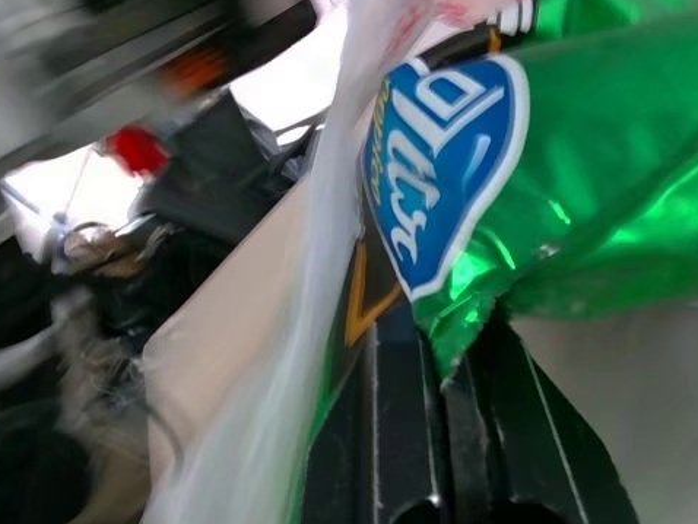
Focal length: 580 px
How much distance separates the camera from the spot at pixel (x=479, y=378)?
67 millimetres

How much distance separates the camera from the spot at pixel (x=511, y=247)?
65 millimetres

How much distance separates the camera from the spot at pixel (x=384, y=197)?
90 millimetres

